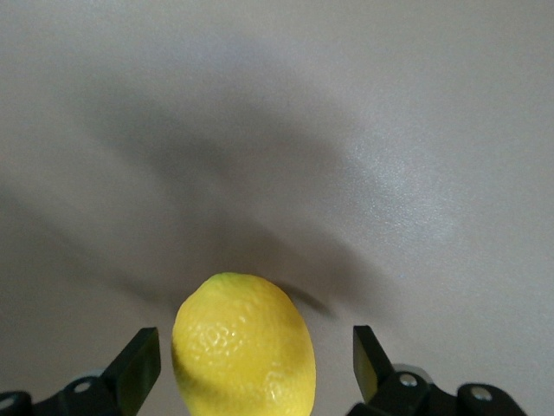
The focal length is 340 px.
The lemon or the point at x=421, y=285, which one's closer?
Answer:
The lemon
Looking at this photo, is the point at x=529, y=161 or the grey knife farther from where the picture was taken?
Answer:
This photo doesn't show any grey knife.
